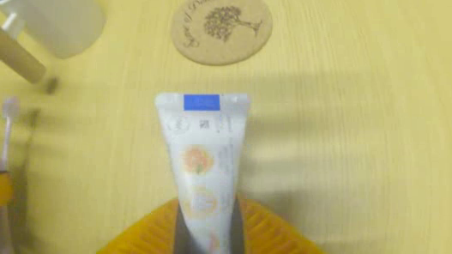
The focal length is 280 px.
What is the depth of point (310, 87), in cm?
20.7
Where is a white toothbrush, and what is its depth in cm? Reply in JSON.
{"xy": [9, 109], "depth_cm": 19.7}
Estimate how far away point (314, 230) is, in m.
0.158
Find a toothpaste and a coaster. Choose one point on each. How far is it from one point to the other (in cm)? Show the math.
Toothpaste: pixel (203, 119), depth ≈ 11.4 cm
Coaster: pixel (223, 25), depth ≈ 24.6 cm
Offset in the image plane ≈ 8.3 cm
Depth offset = 24.6 - 11.4 = 13.2 cm
Total distance = √(offset in the image plane² + depth offset²) = √(8.3² + 13.2²) = 15.6 cm
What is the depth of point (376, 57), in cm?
20.6
